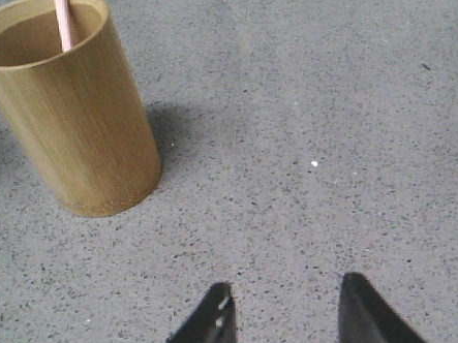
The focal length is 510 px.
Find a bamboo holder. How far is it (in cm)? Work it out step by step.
Location: (68, 112)
Opposite edges: (13, 133), (131, 74)
Size in pixels = √((131 − 13)² + (133 − 74)²) = 132 px
True size ≈ 7.6 cm
Distance = focal length × true size ÷ size in pixels = 510 × 7.6 ÷ 132 = 29.4 cm
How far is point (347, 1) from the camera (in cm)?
53.9
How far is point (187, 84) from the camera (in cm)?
46.0
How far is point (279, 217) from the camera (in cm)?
35.1
